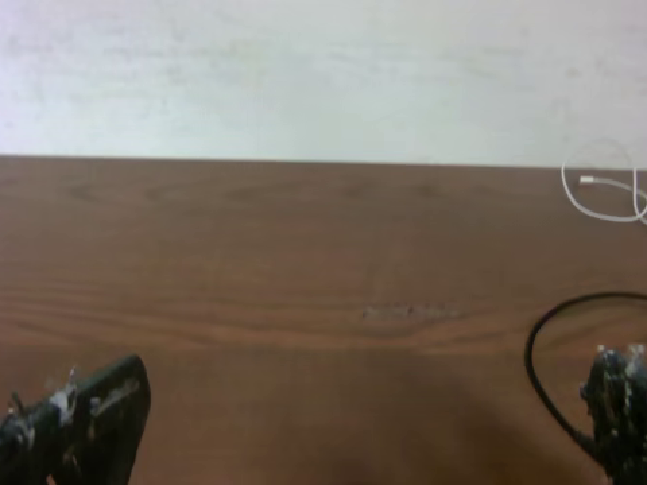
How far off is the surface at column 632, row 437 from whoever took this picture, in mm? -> Approximately 77 mm.
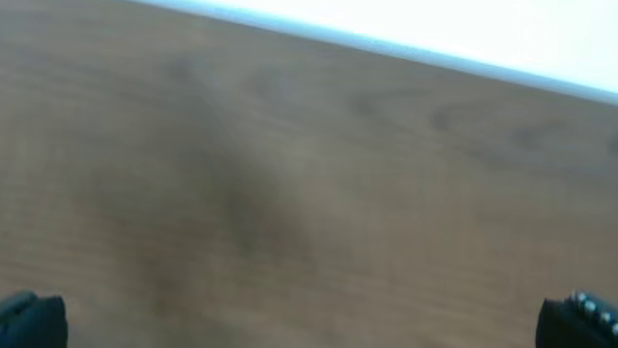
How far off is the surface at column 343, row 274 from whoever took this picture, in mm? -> Approximately 439 mm.
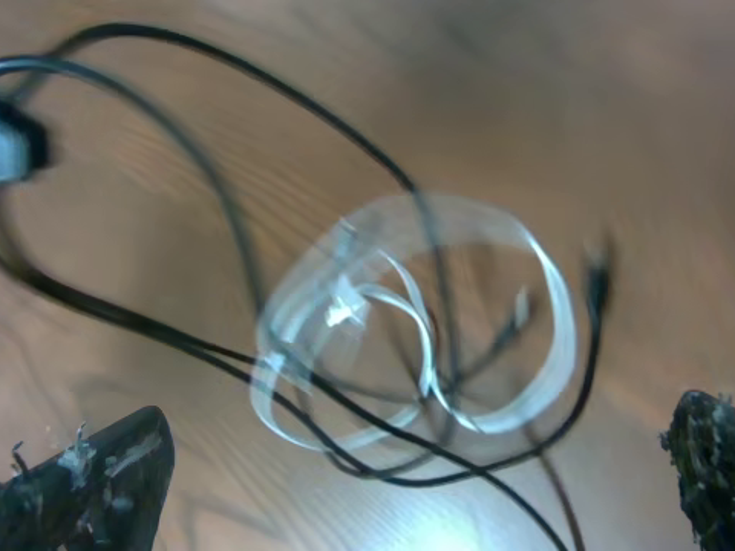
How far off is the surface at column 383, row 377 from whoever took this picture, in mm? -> Approximately 362 mm.
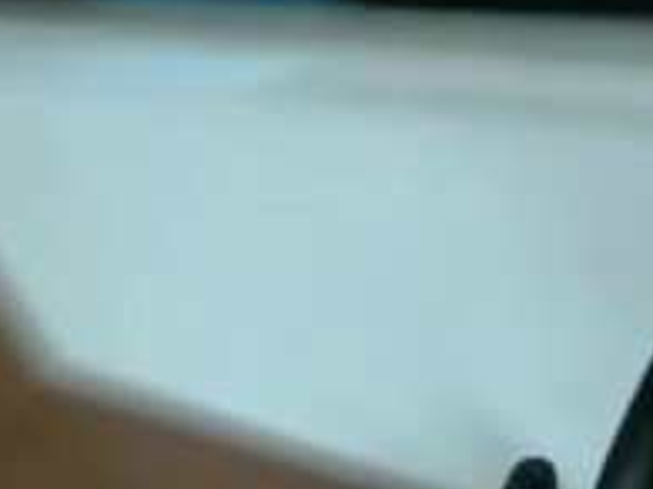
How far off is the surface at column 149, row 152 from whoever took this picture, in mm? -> Approximately 784 mm.
